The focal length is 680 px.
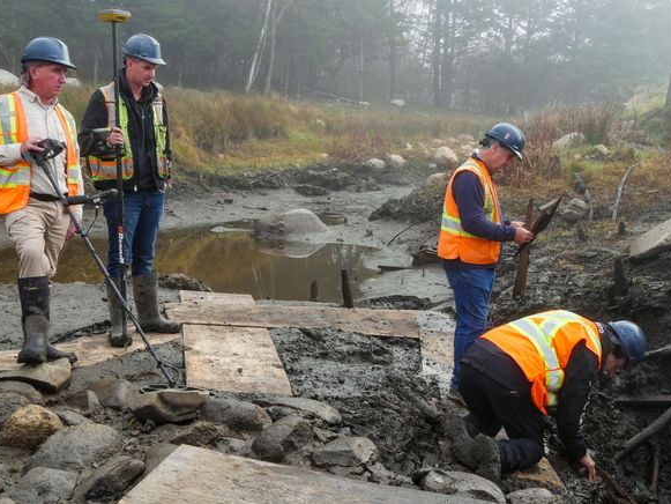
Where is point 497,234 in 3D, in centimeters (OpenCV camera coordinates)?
(107, -12, 447)

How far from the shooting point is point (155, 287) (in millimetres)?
5043

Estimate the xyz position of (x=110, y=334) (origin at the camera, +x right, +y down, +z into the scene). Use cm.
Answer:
(-160, 59, 480)

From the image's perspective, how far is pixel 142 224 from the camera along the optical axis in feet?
16.4

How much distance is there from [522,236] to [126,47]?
2.98 metres

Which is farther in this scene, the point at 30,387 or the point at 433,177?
the point at 433,177

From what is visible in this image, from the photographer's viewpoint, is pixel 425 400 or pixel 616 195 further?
pixel 616 195

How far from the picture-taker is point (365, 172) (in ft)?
64.9

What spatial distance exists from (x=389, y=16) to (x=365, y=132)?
21.4 m

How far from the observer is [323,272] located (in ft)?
33.3

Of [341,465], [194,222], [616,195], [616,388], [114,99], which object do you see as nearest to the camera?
[341,465]

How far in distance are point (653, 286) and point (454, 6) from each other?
42.4 meters

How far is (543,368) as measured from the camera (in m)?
3.78

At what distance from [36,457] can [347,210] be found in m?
12.4

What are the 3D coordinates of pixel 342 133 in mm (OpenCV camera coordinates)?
(237, -4064, 23205)

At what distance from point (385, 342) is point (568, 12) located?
1796 inches

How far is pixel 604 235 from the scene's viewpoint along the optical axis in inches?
331

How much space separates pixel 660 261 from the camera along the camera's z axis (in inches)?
253

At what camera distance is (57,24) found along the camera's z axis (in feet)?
96.2

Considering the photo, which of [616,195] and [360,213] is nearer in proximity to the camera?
[616,195]

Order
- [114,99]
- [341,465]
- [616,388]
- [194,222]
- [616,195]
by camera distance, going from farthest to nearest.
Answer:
[194,222]
[616,195]
[616,388]
[114,99]
[341,465]

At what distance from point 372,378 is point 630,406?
2110 mm

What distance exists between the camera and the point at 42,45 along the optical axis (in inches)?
155
